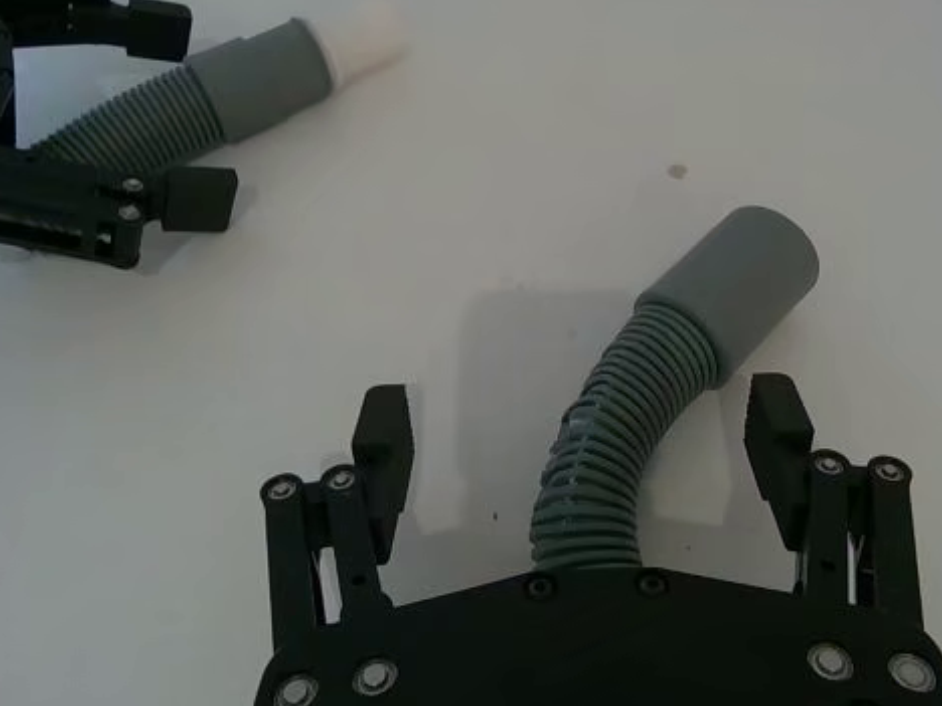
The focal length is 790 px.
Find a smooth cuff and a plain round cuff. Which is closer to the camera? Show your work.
Smooth cuff: pixel (266, 69), depth ≈ 23.2 cm
Plain round cuff: pixel (737, 280), depth ≈ 17.7 cm
Depths: 17.7 < 23.2
Closer: plain round cuff
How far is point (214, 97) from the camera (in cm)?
22.5
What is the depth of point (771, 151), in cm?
24.5
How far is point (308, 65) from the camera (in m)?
0.239
